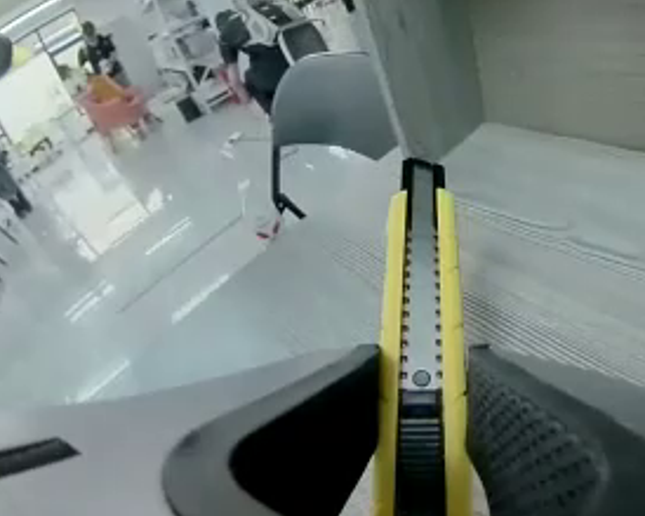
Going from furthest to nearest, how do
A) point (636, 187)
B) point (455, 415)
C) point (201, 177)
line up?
point (201, 177) > point (636, 187) > point (455, 415)

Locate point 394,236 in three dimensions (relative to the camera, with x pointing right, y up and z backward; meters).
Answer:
(0.026, 0.007, -0.130)

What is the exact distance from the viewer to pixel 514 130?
0.340 metres

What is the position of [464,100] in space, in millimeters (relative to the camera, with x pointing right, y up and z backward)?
(153, 173, -344)

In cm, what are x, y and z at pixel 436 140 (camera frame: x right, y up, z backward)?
(11.7, 12.2, -34.6)

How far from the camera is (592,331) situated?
180 mm

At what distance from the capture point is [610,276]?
192 millimetres

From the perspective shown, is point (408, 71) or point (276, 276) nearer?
point (408, 71)

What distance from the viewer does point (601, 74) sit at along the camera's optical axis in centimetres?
22.1

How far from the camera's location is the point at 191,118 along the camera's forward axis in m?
3.826

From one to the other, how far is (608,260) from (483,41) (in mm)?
260

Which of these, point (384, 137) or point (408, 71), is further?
point (384, 137)

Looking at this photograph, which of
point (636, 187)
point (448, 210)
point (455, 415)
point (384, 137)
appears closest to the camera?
point (455, 415)

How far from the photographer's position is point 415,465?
0.353 ft

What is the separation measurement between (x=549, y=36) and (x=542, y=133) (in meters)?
0.111

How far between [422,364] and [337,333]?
0.162m

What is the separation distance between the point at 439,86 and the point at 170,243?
2.096 meters

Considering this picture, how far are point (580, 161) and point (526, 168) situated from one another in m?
0.054

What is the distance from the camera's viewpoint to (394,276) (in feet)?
0.406

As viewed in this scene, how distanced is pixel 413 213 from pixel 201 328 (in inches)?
10.46

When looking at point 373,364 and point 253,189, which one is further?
point 253,189

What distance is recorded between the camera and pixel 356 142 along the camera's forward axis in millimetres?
609

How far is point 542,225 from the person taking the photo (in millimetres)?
245
